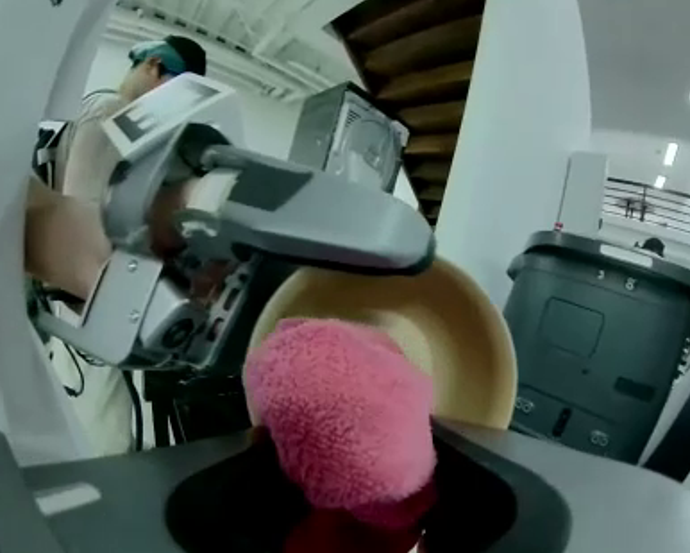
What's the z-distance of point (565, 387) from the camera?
Around 21.2in.

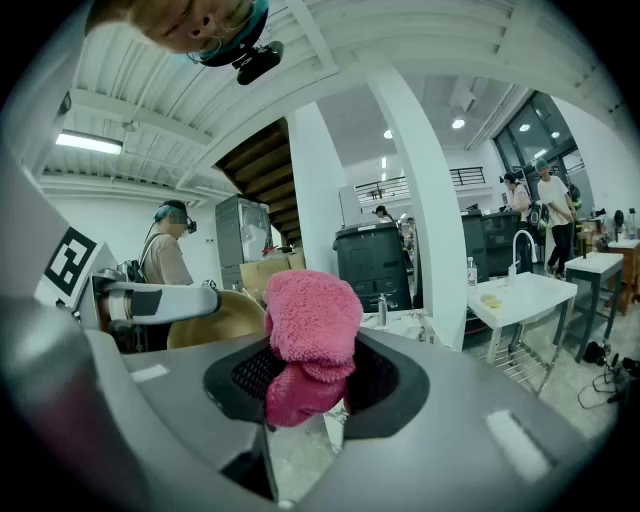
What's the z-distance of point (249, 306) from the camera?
Around 6.3in.

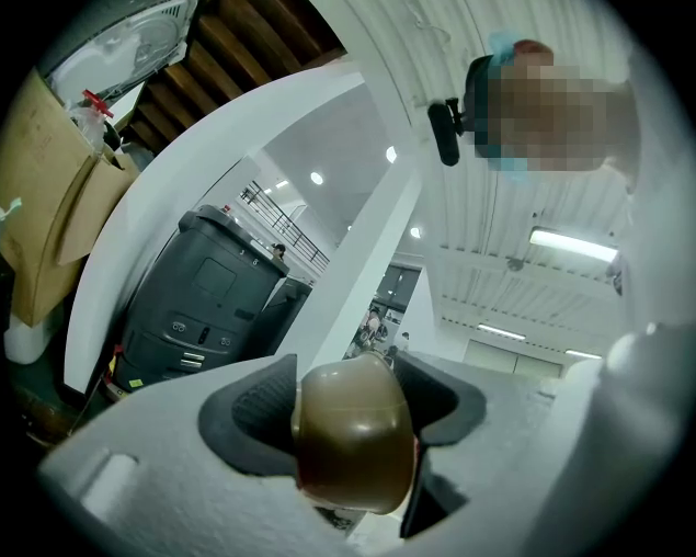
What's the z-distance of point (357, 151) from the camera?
Around 130.7in.

